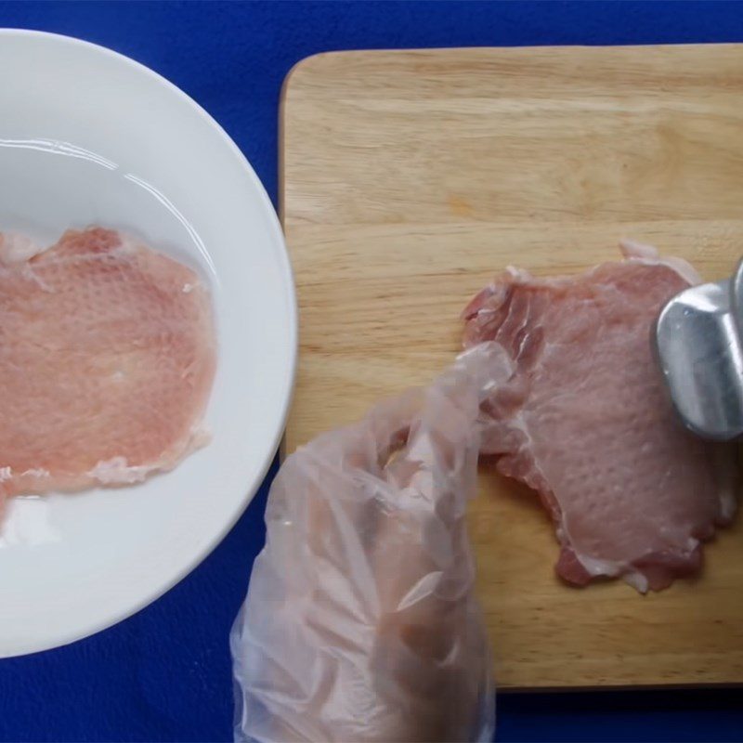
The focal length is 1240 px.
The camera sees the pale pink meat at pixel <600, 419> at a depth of 0.550m.
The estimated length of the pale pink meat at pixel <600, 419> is 0.145m.
